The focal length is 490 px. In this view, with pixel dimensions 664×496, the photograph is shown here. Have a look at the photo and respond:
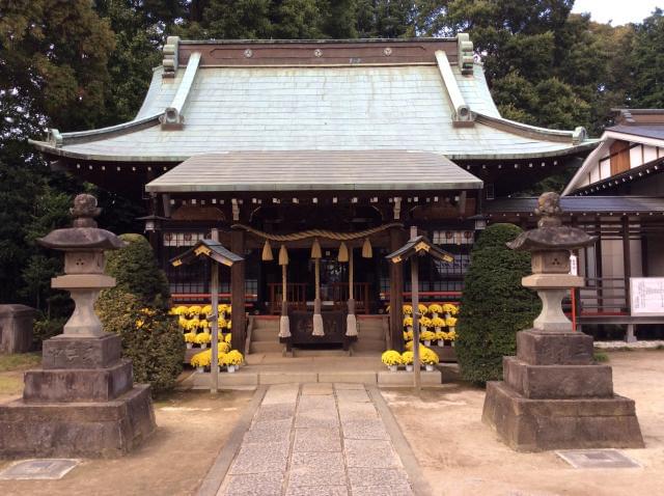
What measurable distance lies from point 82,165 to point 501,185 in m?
10.5

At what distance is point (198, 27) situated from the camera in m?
21.8

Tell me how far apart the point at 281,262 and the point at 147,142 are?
4954mm

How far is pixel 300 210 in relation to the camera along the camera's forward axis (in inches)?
430

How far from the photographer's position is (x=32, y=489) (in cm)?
464

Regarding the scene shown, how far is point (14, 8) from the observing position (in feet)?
43.9

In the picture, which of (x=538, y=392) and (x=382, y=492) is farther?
(x=538, y=392)

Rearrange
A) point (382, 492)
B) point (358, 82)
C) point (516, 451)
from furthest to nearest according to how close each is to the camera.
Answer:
point (358, 82) > point (516, 451) > point (382, 492)

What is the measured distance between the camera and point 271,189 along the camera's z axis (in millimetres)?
9062

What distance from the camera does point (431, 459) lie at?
5.32 meters

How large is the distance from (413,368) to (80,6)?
14463 millimetres

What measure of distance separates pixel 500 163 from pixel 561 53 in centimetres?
2100

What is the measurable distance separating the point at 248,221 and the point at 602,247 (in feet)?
38.3

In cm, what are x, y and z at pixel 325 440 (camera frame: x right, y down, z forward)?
(-8, 227, 582)

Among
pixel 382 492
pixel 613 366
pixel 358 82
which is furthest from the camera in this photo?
pixel 358 82

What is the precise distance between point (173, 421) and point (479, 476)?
13.9 ft

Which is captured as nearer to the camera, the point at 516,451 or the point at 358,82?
the point at 516,451

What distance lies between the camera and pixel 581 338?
19.3 ft

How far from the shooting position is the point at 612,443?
218 inches

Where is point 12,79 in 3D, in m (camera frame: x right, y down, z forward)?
(-9.77, -5.16, 15.09)

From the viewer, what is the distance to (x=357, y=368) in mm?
9422

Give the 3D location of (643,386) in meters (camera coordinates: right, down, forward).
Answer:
(5.58, 2.48, 8.82)

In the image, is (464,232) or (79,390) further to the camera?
(464,232)
